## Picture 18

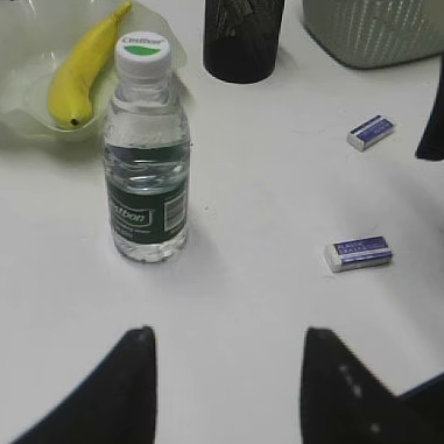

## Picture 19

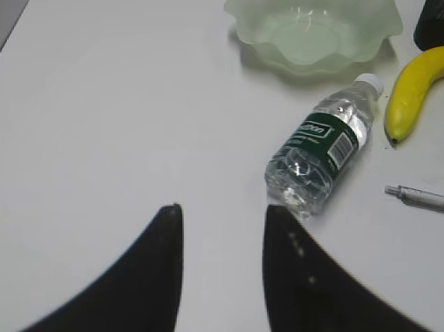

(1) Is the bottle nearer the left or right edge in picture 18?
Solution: Left.
